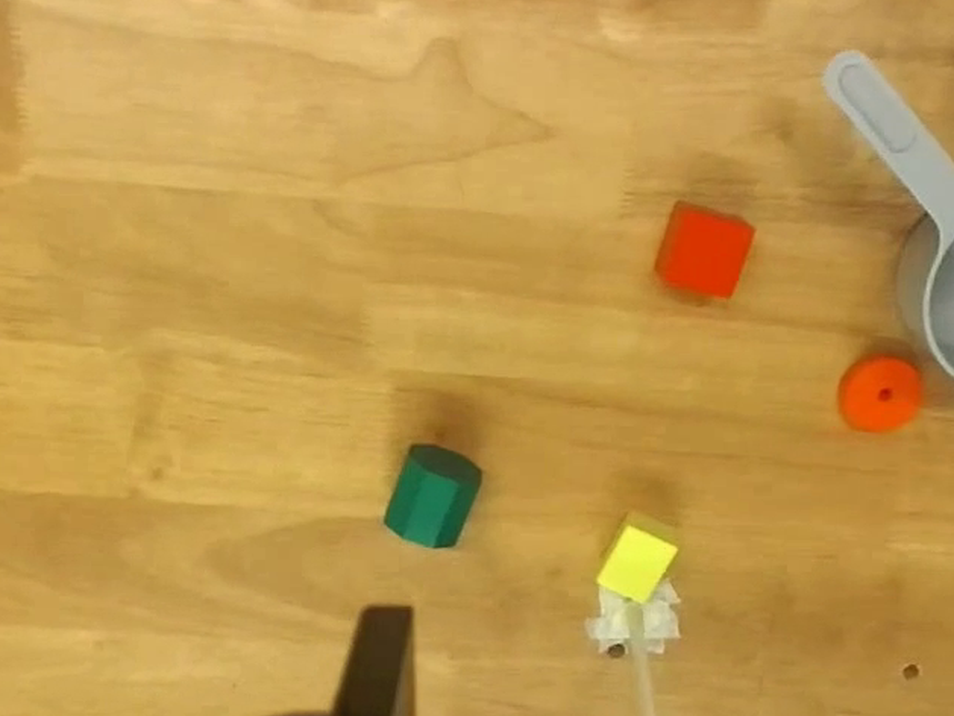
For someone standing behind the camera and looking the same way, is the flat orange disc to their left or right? right
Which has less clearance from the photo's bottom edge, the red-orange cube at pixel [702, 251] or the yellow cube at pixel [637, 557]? the yellow cube
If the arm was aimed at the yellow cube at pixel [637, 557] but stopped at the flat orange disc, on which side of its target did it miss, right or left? right
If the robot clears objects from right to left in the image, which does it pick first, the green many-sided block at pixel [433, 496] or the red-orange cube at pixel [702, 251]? the red-orange cube
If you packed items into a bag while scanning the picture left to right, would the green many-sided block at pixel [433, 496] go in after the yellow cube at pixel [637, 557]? no
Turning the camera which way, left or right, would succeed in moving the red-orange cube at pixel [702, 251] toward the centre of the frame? right
